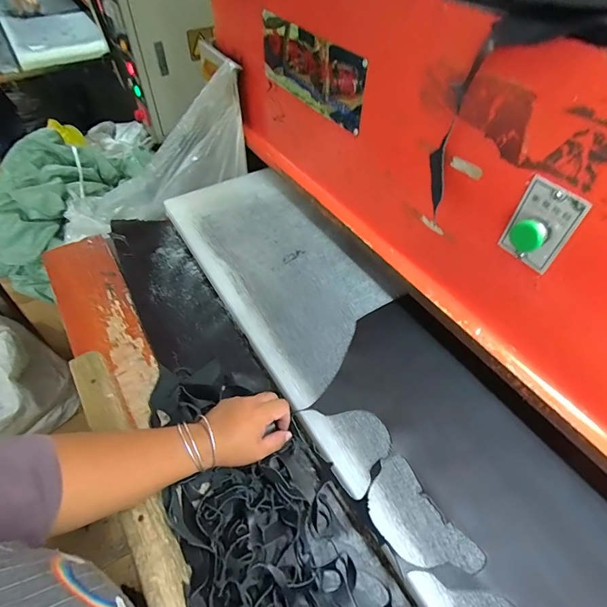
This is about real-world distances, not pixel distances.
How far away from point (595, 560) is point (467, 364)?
24.7cm

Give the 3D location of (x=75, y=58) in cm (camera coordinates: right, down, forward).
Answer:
(-69.6, -74.5, 116.3)

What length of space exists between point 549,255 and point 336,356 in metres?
0.30

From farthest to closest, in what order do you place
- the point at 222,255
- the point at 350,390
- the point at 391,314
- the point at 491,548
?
the point at 222,255, the point at 391,314, the point at 350,390, the point at 491,548

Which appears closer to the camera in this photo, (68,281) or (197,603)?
(197,603)

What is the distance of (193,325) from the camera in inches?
24.85

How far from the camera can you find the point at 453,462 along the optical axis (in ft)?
1.57

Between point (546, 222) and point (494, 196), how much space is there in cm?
6.5

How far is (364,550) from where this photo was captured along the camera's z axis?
0.45m

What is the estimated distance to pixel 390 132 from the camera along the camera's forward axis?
529mm

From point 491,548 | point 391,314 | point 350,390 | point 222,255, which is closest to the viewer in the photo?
point 491,548

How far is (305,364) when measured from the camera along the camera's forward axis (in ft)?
1.87

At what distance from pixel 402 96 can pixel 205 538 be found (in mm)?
575

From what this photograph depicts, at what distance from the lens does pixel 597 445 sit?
1.403 ft

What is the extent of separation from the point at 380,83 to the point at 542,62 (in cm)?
22.3

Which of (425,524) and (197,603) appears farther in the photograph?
(425,524)

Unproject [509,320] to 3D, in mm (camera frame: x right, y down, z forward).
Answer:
(261, 22, 484)

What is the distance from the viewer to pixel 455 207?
494 millimetres

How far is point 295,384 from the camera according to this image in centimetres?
54.9

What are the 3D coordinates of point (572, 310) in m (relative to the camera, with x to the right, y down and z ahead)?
(0.291, 0.008, 0.413)

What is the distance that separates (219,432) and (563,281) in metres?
0.42

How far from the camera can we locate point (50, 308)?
1.26m

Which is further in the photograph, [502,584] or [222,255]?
[222,255]
